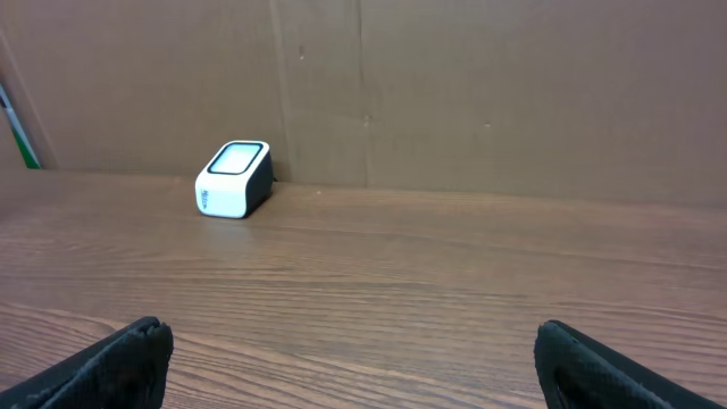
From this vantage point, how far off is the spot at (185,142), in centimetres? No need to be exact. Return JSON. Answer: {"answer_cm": 73}
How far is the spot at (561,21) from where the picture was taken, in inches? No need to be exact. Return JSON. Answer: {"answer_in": 19}
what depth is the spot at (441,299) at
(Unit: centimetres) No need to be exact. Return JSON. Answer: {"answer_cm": 38}
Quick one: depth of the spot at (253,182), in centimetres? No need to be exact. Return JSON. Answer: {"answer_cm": 57}
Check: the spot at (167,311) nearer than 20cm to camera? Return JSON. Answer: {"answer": false}
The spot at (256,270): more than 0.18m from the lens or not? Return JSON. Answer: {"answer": true}
